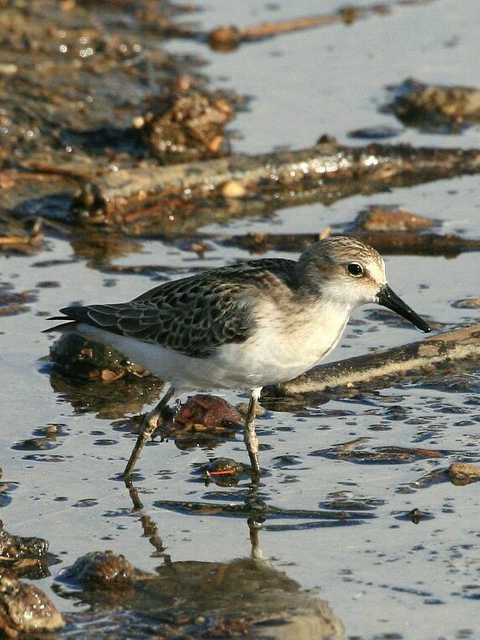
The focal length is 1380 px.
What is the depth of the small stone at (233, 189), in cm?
1165.6
